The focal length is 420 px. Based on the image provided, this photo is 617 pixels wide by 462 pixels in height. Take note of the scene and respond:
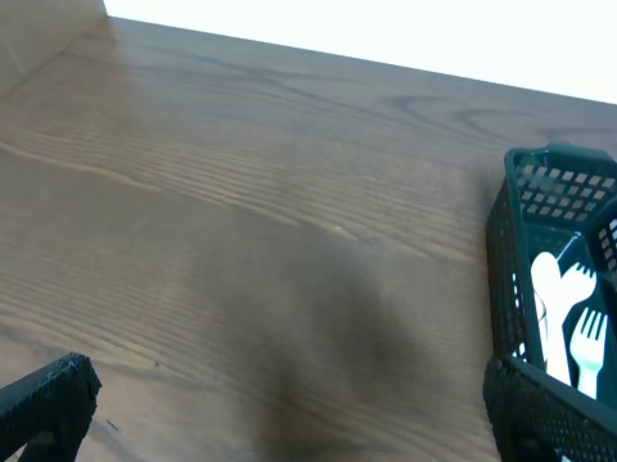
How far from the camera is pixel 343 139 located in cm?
52.5

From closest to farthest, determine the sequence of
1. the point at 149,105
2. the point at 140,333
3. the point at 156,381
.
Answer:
the point at 156,381 < the point at 140,333 < the point at 149,105

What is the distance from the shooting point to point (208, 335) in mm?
354

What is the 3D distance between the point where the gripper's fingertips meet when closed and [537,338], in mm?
253

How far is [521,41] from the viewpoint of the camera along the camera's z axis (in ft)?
1.876

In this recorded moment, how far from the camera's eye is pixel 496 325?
365 millimetres

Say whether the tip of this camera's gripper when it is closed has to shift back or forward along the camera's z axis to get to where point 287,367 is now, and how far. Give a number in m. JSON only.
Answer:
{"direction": "forward", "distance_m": 0.248}

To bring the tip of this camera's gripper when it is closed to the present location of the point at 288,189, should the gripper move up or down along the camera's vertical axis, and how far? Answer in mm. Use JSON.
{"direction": "up", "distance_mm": 80}

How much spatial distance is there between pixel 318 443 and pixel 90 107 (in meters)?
0.498

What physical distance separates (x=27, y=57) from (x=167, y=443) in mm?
570

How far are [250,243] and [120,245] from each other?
13.0 centimetres

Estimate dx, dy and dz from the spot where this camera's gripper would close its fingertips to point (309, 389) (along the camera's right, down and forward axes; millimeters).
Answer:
(6, 93, 238)

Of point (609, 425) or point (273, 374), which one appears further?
point (273, 374)

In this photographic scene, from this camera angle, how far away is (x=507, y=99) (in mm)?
597

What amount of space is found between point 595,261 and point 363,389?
0.272 m

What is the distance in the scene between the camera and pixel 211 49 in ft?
2.115

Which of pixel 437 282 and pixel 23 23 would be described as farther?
pixel 23 23

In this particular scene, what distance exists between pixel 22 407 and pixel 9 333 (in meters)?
0.349

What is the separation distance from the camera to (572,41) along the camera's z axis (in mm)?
556

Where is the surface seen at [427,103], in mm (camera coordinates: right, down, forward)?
(162, -176, 582)

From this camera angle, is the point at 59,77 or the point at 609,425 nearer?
the point at 609,425

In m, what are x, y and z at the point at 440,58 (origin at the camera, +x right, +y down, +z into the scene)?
(0.191, -0.252, 0.617)

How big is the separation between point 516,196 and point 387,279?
0.132 meters

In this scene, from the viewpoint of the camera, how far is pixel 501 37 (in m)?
0.574

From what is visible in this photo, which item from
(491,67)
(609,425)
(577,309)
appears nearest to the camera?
(609,425)

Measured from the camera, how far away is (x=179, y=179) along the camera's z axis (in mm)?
468

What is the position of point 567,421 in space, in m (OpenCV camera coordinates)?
(0.043, 0.032, 0.071)
